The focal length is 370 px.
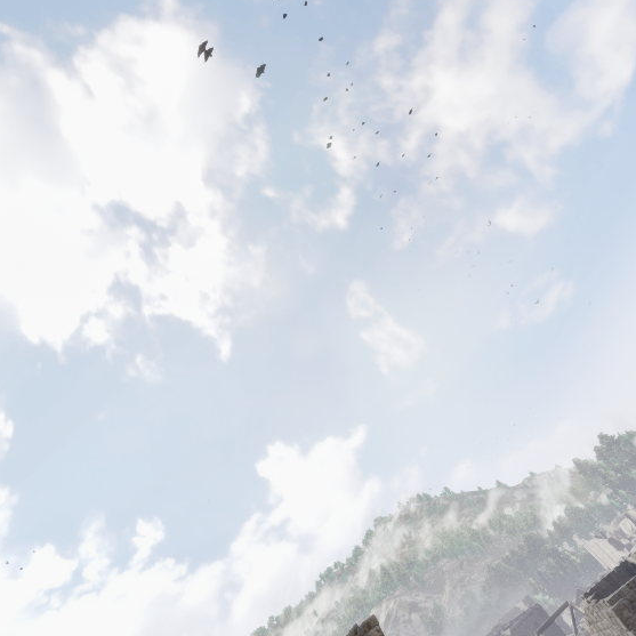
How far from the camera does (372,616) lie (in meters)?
18.4

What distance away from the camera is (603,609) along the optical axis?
969 inches

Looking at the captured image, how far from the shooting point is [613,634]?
24.7 metres

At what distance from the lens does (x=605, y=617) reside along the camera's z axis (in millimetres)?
24306

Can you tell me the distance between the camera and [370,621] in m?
18.3

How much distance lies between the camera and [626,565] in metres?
33.7
